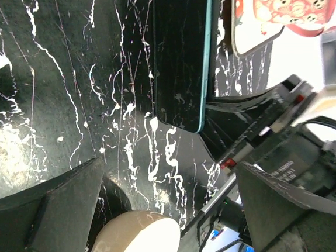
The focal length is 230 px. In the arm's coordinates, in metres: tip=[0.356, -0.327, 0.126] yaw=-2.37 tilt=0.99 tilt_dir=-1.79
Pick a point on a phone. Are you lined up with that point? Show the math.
Phone: pixel (181, 58)
Where the gripper would land, going straight down: (77, 127)
Gap right in the image: about 0.097 m
Gap up in the image: about 0.060 m
Image right, in the arm's axes = (cos(yaw), sin(yaw)) = (cos(-2.37), sin(-2.37)) = (-0.717, -0.697)
Image up, in the arm's axes = (-sin(yaw), cos(yaw)) = (0.697, -0.717)
Move = gap right * image right + gap up * image up = 0.097 * (-0.717, -0.697) + 0.060 * (0.697, -0.717) = (-0.028, -0.111) m
New position = tip + move = (0.356, -0.327) + (-0.028, -0.111) = (0.328, -0.438) m
Distance to move = sqrt((-0.028)^2 + (-0.111)^2) = 0.114 m
Lined up (within 0.02 m)? 0.114 >= 0.02, so no
